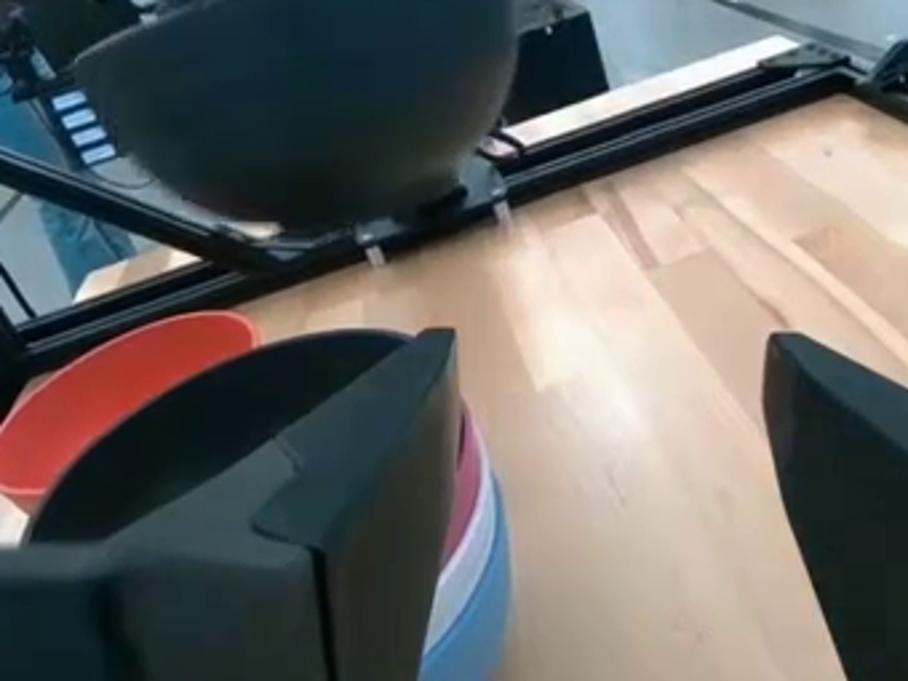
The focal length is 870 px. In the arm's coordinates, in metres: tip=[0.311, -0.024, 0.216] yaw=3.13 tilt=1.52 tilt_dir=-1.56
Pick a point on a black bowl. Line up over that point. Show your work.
Black bowl: at (305, 97)
Spot straight below the gripper: below the picture
Offset right in the picture ≈ -0.073 m
Offset up in the picture ≈ 0.137 m
Picture right, in the arm's axes = (cos(yaw), sin(yaw)) = (cos(3.13), sin(3.13)) = (-1.000, 0.012)
Picture up, in the arm's axes = (-sin(yaw), cos(yaw)) = (-0.012, -1.000)
Move = offset right * picture right + offset up * picture up = -0.073 * (-1.000, 0.012) + 0.137 * (-0.012, -1.000) = (0.071, -0.138) m
Goal = tip + move = (0.311, -0.024) + (0.071, -0.138) = (0.382, -0.162) m
Length of the move = sqrt(0.071^2 + (-0.138)^2) = 0.155 m
Lined up before the move (within 0.02 m)? 0.155 >= 0.02, so no
